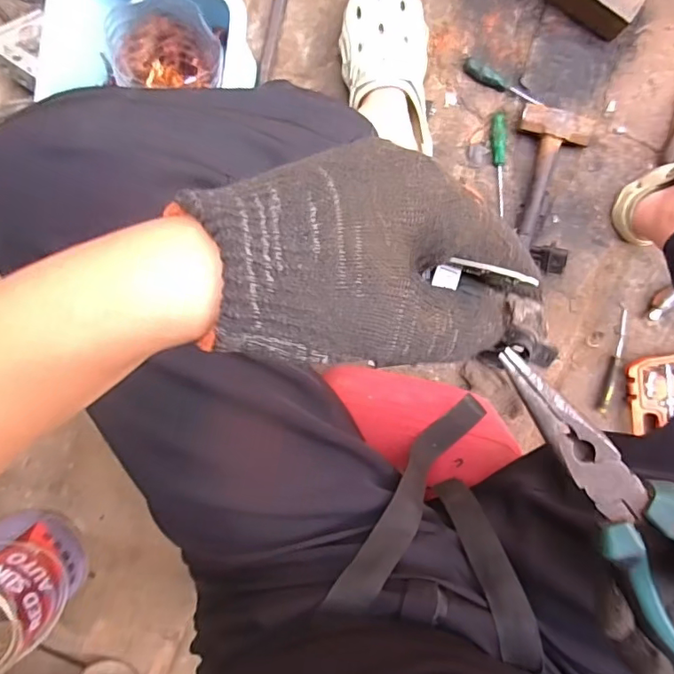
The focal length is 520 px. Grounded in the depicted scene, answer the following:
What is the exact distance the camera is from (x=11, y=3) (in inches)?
28.32

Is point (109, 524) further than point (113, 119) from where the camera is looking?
Yes

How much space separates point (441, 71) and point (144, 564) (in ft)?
2.77

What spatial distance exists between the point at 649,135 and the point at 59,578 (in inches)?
40.15

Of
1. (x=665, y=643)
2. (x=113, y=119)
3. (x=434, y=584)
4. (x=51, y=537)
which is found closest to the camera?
(x=665, y=643)

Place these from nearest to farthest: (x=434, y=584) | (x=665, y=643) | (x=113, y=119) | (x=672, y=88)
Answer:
(x=665, y=643)
(x=113, y=119)
(x=434, y=584)
(x=672, y=88)

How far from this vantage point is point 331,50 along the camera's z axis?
68.6 centimetres

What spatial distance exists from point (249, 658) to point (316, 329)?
31.2 centimetres

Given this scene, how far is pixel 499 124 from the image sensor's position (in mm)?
672

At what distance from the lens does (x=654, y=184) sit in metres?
0.61

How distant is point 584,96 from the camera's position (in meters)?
0.66

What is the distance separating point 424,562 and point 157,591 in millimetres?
615

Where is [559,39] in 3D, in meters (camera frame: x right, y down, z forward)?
(0.300, -0.400, 0.647)

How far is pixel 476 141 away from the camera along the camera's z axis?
2.277 feet

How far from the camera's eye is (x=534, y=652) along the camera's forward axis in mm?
369

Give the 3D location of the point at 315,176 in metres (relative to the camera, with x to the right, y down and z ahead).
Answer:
(-0.005, -0.052, 0.167)

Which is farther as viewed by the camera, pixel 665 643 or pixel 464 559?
pixel 464 559

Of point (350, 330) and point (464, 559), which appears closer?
point (350, 330)

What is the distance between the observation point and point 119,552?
34.28 inches

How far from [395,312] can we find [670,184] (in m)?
0.61

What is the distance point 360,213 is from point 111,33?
0.49 m

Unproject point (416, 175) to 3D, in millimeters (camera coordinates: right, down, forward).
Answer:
(27, -53, 165)

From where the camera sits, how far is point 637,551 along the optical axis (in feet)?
0.66
